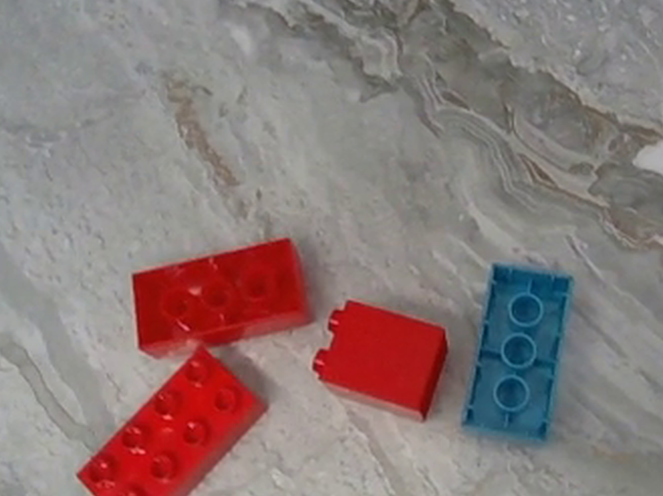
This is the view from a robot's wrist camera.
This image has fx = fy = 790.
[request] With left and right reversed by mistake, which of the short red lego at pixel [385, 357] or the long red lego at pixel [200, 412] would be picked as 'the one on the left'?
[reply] the short red lego
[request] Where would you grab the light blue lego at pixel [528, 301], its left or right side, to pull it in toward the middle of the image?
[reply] left
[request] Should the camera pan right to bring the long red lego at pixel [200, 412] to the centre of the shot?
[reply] no
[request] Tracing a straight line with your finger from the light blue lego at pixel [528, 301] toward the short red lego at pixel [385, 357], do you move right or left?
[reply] left
